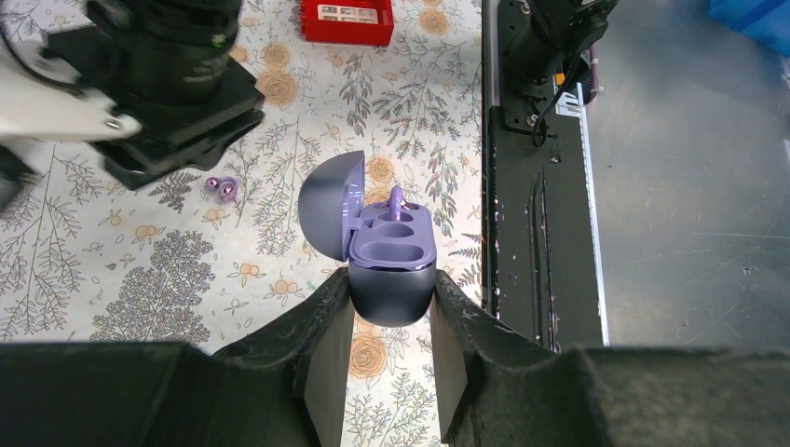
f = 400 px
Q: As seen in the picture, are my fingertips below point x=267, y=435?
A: no
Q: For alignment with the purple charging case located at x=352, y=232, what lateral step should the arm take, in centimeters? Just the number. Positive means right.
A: -1.2
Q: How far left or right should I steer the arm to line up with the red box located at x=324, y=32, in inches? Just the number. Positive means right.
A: -3.1
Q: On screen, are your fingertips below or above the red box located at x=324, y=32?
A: below
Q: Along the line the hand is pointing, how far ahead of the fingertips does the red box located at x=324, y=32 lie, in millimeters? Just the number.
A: 371
